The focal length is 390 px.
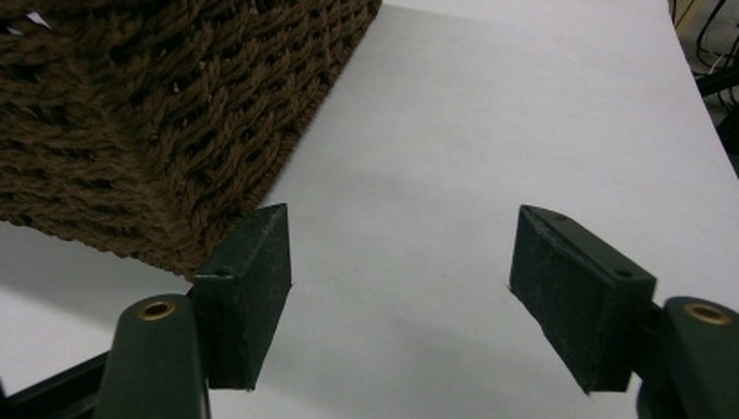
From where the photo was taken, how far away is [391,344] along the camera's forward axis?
0.14m

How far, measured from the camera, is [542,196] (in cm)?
17.8

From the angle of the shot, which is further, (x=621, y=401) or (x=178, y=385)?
(x=621, y=401)

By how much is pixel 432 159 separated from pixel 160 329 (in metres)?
0.15

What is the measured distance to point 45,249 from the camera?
0.15 meters

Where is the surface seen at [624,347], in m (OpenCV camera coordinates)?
(0.045, 0.025, 0.069)

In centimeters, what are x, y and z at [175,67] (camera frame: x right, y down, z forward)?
(-5.2, -3.8, 10.3)

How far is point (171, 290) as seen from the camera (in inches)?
5.68

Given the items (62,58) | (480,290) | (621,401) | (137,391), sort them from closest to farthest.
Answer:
(137,391), (62,58), (621,401), (480,290)

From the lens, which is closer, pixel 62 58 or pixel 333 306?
pixel 62 58

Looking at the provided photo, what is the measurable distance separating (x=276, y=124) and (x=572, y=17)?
0.828 feet

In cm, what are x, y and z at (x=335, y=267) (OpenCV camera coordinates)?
(-1.3, 2.2, 15.3)

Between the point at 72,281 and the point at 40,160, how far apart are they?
5.2 centimetres

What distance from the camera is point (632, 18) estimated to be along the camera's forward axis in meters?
0.29

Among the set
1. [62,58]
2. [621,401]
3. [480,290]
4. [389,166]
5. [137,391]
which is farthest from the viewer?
[389,166]

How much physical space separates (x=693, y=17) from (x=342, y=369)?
5.386 ft

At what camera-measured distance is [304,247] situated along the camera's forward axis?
0.521ft

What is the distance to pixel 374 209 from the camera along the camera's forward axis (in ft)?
0.56

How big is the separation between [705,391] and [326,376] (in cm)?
10.2

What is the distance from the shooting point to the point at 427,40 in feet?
0.86

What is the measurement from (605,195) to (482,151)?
59 mm

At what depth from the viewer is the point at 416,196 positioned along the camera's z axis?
0.18 metres

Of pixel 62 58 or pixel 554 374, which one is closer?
pixel 62 58
